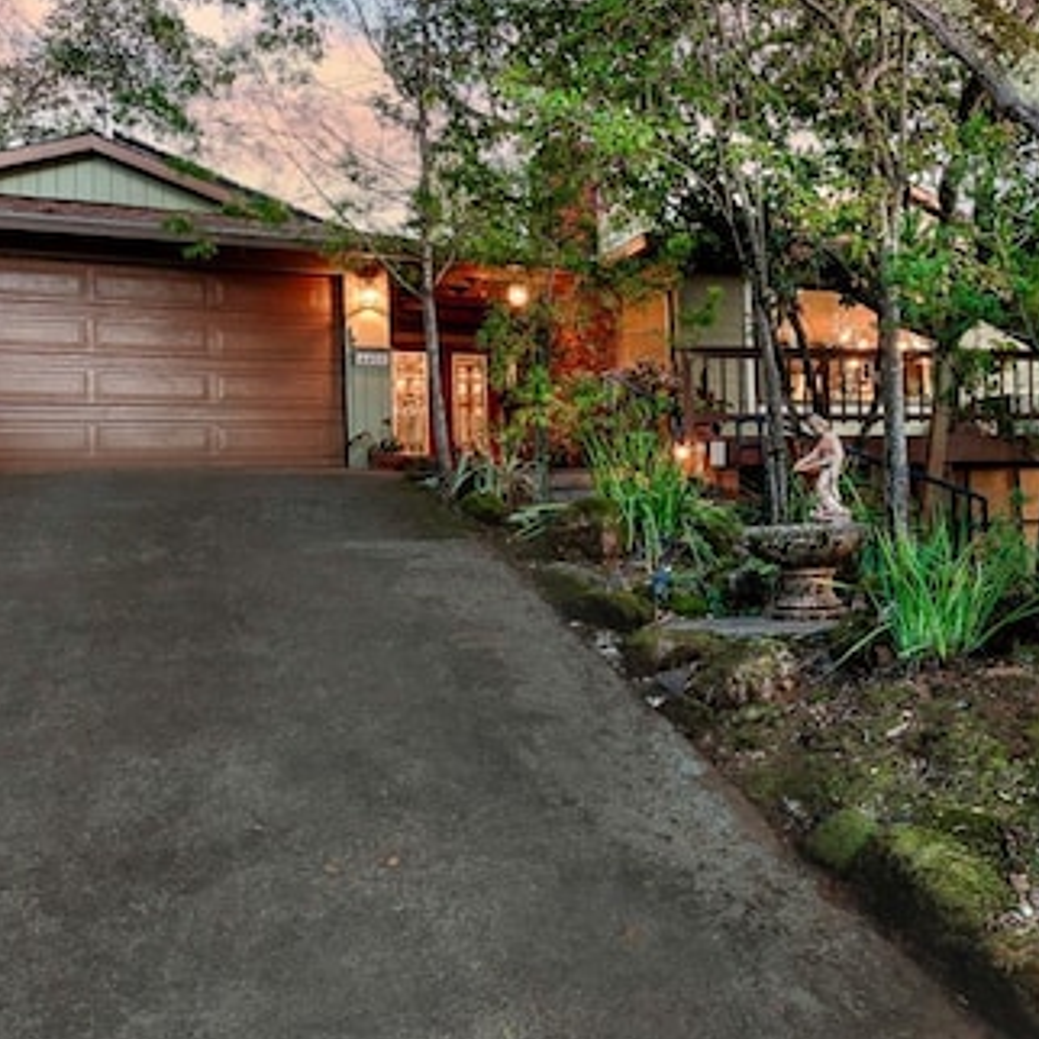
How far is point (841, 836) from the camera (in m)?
3.232
